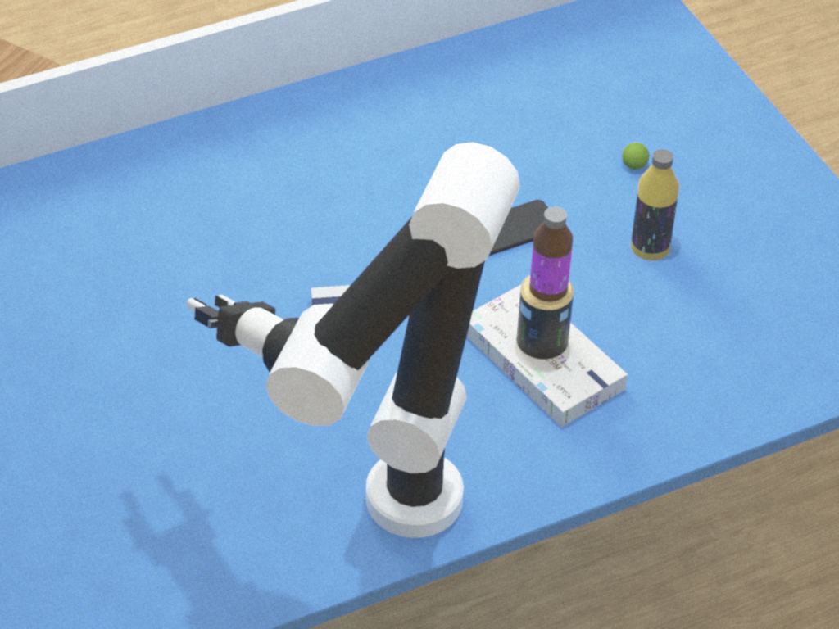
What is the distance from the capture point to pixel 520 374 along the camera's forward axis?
3055 mm

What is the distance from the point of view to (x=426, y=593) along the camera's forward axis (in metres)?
3.624

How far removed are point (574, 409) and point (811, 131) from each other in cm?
161.9

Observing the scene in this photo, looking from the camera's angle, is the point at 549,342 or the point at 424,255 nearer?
the point at 424,255

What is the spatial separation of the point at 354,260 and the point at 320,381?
725 mm

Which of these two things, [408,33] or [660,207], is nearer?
[660,207]

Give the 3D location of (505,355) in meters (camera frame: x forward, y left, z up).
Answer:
(3.071, -0.122, -0.058)

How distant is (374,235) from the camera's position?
3.278 metres

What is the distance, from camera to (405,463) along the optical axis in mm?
2791

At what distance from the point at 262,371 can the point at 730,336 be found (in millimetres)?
676

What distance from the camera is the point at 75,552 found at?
2858 millimetres

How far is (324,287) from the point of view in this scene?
10.374 feet

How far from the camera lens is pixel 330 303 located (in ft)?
10.305

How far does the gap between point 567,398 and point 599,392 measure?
4.8 centimetres

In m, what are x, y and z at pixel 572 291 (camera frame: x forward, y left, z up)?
(3.009, -0.211, 0.031)

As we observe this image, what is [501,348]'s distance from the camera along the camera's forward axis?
121.28 inches

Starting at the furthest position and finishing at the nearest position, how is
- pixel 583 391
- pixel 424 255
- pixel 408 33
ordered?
1. pixel 408 33
2. pixel 583 391
3. pixel 424 255
